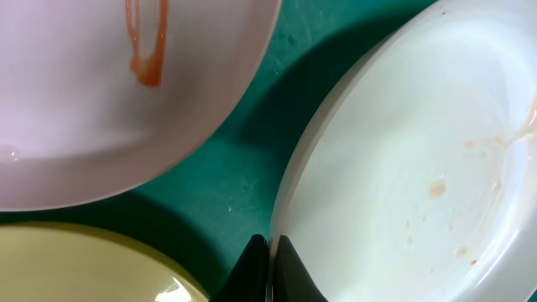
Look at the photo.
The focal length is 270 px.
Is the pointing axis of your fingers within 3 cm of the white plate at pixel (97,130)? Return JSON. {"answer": false}
